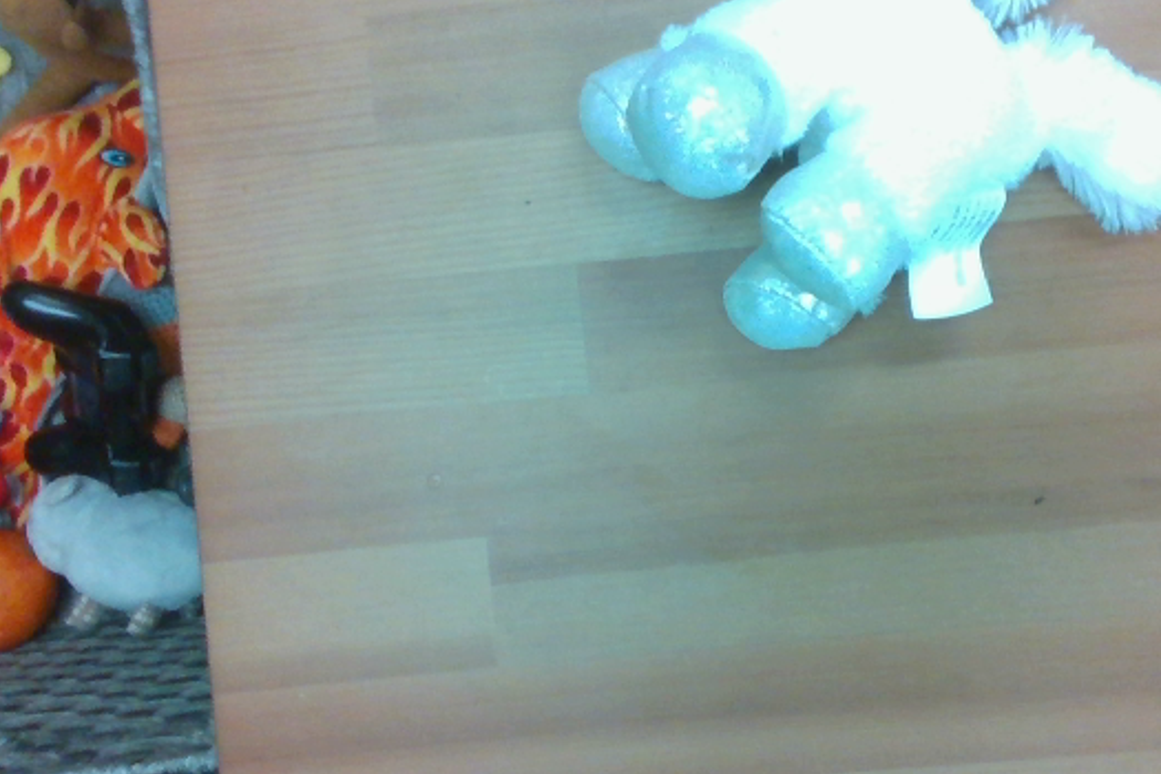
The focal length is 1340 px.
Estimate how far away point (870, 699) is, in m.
0.435
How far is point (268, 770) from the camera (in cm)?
43.8
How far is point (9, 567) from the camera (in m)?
0.866
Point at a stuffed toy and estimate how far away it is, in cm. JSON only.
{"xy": [914, 85], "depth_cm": 38.5}
